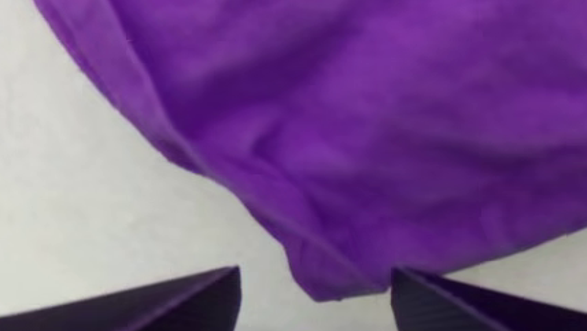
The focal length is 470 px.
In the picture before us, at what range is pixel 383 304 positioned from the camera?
6.01 inches

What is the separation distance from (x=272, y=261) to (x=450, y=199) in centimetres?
6.9

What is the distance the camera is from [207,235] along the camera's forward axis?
149mm

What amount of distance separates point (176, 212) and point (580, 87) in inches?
4.63

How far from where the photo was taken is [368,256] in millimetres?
112

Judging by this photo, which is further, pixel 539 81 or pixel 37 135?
pixel 37 135

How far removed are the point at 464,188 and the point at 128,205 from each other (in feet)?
0.344

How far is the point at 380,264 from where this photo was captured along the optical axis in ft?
0.369

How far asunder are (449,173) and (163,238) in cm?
9.9

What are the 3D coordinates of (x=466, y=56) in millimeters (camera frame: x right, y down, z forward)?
(32, -20, 83)

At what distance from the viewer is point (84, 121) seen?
13.0 centimetres

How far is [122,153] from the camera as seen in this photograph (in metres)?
0.134

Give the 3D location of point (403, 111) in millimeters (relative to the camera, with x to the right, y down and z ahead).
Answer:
(21, -10, 90)

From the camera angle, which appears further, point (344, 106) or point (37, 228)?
point (37, 228)

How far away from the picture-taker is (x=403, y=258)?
110 mm

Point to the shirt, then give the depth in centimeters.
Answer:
(512, 52), 8.0 centimeters

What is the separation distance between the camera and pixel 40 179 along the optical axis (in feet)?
0.500
